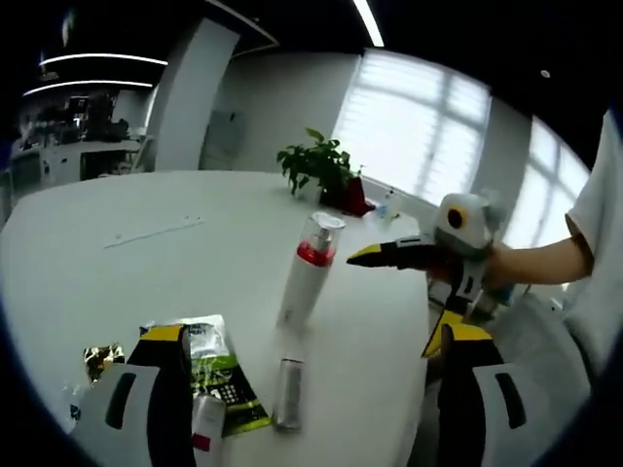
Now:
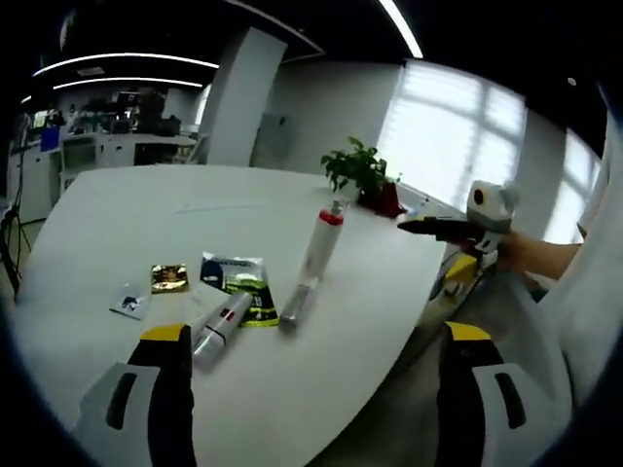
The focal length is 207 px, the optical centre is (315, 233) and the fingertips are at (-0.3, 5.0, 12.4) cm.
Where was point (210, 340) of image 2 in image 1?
out of view
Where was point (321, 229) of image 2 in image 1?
[302, 270]
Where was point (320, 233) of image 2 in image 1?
[301, 275]
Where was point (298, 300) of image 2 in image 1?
[292, 390]
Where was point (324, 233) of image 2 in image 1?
[306, 277]
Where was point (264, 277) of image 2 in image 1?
[229, 347]
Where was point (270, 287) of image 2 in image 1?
[241, 364]
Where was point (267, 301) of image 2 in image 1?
[244, 388]
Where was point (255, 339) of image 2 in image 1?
[248, 451]
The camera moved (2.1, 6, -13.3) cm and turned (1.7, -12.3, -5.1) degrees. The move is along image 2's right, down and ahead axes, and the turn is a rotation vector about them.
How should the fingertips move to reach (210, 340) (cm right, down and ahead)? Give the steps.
Same point in image 1: out of view, so can't triangulate
Depth by eye ≈ 18.4 cm
Right of the camera ≈ -11.6 cm
Down from the camera ≈ 11.8 cm
Offset = (right, down, depth) - fingertips = (-11.6, 11.8, 18.4) - (-0.3, 5.0, 12.4) = (-11.3, 6.8, 6.0) cm
Between the fingers? no
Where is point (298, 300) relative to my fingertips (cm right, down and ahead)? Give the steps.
Same point in image 1: (292, 390)
Lens distortion: too large to triangulate
Depth by eye ≈ 29.0 cm
Right of the camera ≈ -2.5 cm
Down from the camera ≈ 9.8 cm
Offset = (right, down, depth) - fingertips = (-2.5, 9.8, 29.0) - (-0.3, 5.0, 12.4) = (-2.2, 4.8, 16.6) cm
Between the fingers? no
